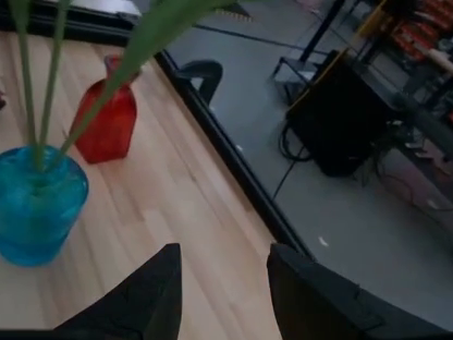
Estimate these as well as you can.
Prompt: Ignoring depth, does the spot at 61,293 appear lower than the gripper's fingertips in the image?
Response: yes

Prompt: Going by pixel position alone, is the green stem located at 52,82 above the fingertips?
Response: yes

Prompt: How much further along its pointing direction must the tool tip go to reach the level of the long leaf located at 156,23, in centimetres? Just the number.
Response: 6.0

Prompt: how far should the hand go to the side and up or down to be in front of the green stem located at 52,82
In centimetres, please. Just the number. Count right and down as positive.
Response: -9.5, -4.7

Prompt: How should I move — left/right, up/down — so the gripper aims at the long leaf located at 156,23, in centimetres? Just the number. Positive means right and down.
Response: -2.6, -7.2

